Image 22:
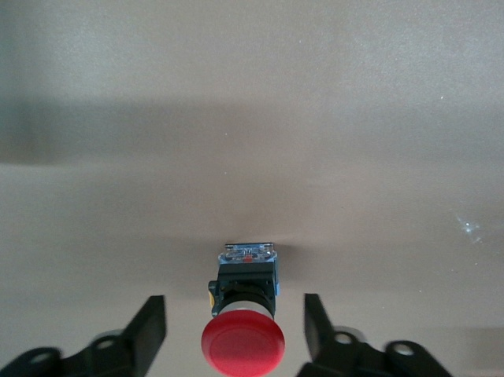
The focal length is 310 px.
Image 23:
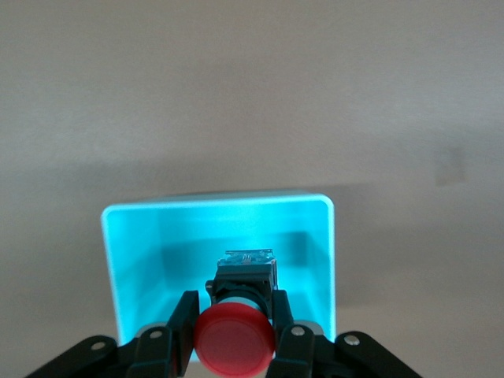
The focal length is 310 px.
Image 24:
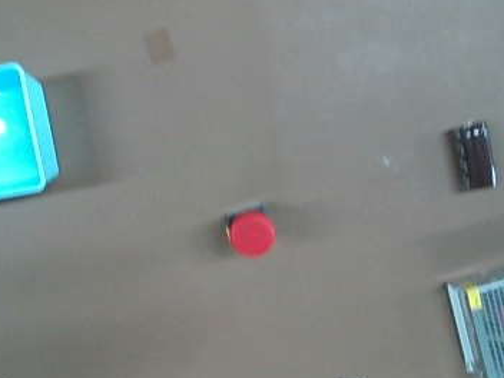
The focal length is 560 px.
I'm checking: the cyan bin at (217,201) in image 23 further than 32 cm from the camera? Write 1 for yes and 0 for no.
0
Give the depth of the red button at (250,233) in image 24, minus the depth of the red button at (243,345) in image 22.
33.5 cm
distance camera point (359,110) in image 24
approx. 54.5 cm
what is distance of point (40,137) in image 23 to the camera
approx. 25.9 cm
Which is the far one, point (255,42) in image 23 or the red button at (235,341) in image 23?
point (255,42) in image 23
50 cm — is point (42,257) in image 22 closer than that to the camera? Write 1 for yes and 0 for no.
1
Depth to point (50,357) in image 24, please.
approx. 54.9 cm
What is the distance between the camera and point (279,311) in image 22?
approx. 22.5 cm
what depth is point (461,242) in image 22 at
approx. 20.5 cm
